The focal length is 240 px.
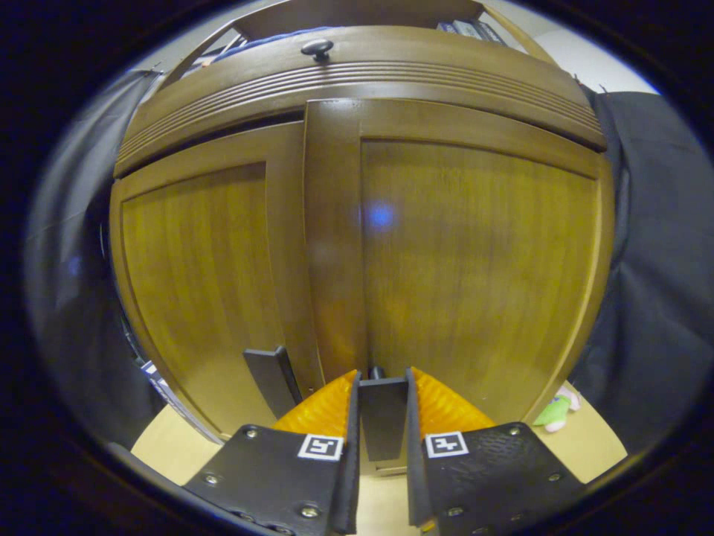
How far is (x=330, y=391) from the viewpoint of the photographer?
0.380 feet

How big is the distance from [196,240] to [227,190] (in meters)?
0.051

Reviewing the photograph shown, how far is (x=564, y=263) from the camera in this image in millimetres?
143

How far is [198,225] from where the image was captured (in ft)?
0.499

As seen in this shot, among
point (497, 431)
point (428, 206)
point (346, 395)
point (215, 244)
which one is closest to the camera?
point (497, 431)

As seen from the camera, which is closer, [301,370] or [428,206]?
[428,206]

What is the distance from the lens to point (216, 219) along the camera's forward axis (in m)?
0.150

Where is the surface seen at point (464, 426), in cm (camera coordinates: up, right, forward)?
(-7.5, 4.3, 7.2)

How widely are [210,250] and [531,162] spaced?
24.6 cm

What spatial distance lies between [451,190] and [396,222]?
4.2 centimetres

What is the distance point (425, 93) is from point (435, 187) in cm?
7.8

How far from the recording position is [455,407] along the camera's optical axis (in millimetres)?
88

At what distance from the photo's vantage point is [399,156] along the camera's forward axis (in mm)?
126

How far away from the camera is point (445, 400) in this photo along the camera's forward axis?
3.84 inches

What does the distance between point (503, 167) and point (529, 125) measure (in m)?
0.051

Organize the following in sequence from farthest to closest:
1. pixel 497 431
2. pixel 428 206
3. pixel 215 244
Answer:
pixel 215 244 → pixel 428 206 → pixel 497 431

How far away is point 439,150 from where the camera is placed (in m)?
0.123

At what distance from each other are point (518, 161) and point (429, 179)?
7.0 centimetres

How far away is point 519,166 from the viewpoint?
12.2 centimetres

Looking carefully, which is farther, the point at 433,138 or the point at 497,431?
the point at 433,138

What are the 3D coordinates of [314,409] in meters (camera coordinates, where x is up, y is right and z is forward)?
(-0.076, -0.023, 0.095)

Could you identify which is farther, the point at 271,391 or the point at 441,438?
the point at 271,391

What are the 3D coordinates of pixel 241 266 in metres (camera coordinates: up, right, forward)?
(0.001, -0.084, 0.160)
